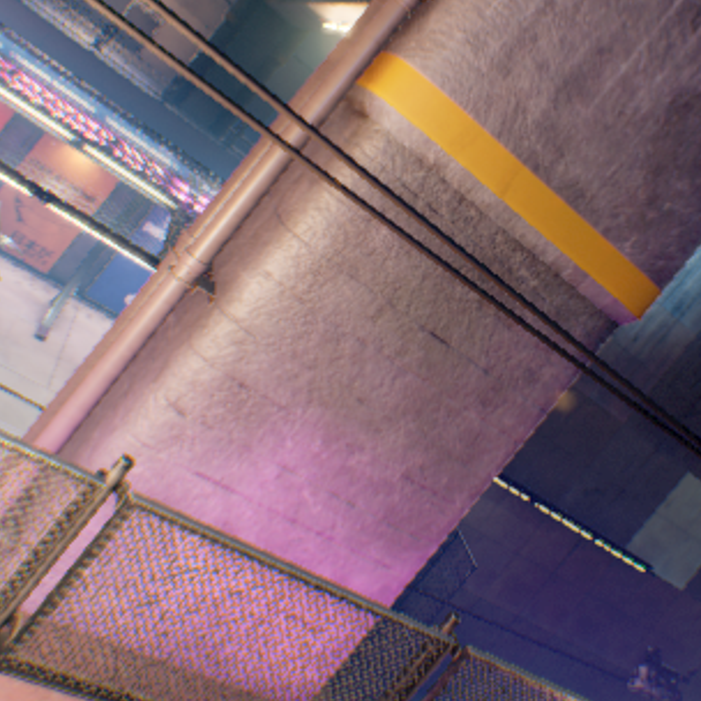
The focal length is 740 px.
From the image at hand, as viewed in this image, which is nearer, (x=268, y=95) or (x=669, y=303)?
(x=268, y=95)

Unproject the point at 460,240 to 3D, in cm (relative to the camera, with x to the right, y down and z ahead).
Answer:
(89, -89, 577)

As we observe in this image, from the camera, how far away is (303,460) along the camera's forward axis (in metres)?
6.34

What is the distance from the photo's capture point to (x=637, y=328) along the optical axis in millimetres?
17990

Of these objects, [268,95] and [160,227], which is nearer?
[268,95]

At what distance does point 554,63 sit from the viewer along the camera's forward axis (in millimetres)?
5213

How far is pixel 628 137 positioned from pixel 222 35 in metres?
31.1

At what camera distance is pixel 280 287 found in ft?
18.7

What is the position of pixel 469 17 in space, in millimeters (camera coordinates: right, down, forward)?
(862, -2436, 5034)

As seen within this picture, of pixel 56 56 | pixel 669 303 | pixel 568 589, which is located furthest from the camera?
pixel 56 56

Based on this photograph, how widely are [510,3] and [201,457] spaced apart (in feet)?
13.7

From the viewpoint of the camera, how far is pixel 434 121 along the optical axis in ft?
17.3

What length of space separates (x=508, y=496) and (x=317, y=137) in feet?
57.9

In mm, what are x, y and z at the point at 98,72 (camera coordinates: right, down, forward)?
(-7967, -9069, 24245)

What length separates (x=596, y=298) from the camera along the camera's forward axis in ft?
20.4

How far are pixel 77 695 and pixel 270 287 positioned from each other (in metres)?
2.72

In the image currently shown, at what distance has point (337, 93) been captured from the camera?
5486mm

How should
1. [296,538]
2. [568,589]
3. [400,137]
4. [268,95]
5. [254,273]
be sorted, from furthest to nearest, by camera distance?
[568,589], [296,538], [254,273], [400,137], [268,95]

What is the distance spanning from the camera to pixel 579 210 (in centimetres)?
578

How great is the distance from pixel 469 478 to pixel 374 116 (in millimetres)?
3339

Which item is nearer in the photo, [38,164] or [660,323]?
[660,323]

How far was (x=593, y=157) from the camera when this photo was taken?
5.60 meters

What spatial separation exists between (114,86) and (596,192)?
22322 millimetres
